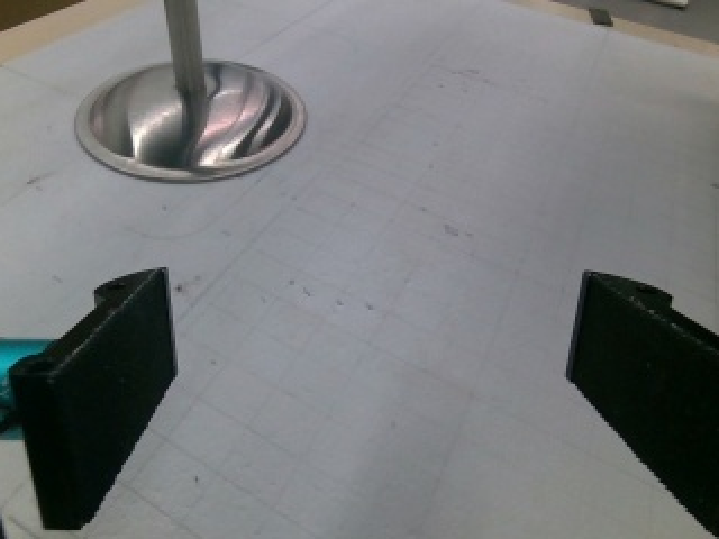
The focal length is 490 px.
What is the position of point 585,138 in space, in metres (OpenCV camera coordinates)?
(0.164, -0.096, 0.369)

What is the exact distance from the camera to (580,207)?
310 millimetres

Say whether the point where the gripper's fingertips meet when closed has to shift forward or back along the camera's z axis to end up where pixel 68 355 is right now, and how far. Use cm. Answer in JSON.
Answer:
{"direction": "back", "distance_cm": 4.9}

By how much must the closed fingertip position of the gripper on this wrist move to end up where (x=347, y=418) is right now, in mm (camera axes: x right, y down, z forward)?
(-6, 52, 79)

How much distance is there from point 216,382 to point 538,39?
0.46 m

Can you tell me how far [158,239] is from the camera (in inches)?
9.58

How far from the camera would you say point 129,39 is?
0.39 metres

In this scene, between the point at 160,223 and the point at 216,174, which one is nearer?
the point at 160,223

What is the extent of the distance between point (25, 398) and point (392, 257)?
0.21 meters

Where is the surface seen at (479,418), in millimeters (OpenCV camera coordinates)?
(48, 61, 202)

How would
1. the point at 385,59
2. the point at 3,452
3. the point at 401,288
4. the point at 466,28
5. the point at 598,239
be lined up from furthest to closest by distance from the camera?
the point at 466,28 > the point at 385,59 > the point at 598,239 > the point at 401,288 > the point at 3,452

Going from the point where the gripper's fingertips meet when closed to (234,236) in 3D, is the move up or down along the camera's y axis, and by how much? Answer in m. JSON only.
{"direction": "up", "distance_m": 0.025}

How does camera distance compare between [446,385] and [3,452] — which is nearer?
[3,452]

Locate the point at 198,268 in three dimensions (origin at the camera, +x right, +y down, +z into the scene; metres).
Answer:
(-0.079, -0.001, 0.234)

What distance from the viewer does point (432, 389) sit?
0.682 ft

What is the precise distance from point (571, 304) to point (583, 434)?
0.234ft

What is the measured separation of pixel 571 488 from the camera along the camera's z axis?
0.19 m

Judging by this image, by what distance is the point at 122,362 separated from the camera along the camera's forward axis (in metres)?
0.08

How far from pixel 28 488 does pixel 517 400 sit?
0.19m

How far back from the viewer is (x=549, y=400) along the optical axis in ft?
0.70

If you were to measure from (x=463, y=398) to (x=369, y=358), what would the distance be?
43 millimetres

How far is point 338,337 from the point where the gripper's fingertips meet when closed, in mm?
108

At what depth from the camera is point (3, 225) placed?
0.24m

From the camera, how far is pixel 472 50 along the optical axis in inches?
17.85

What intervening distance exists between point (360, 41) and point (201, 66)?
185 millimetres

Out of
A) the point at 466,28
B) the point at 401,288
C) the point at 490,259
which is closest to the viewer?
the point at 401,288

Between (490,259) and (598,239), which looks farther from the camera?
(598,239)
